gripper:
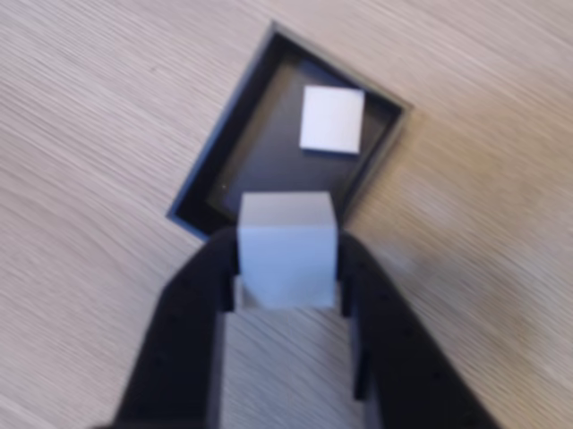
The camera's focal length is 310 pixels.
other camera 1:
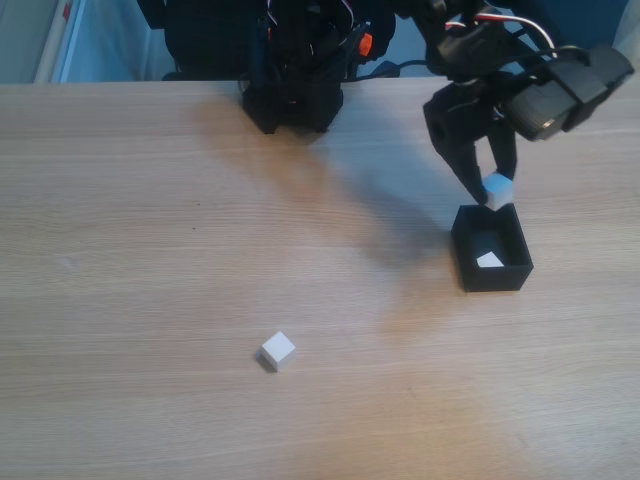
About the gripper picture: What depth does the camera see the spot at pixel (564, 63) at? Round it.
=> Roughly 18 cm.
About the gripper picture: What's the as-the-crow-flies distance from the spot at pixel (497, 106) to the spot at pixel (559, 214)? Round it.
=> They're about 7 cm apart.
